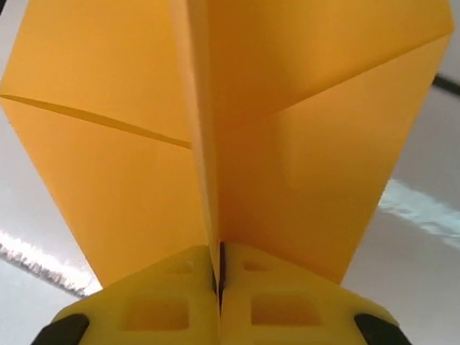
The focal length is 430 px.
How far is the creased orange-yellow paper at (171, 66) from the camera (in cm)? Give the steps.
True size ~ 10.2 cm
Edges: (7, 66), (436, 66)
Size in the image = 436 - 7 = 429 px
Depth = focal length * true size / size in the image = 430 * 10.2 / 429 = 10.2 cm
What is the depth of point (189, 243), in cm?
10.5
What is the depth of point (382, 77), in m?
0.10
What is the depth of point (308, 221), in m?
0.10
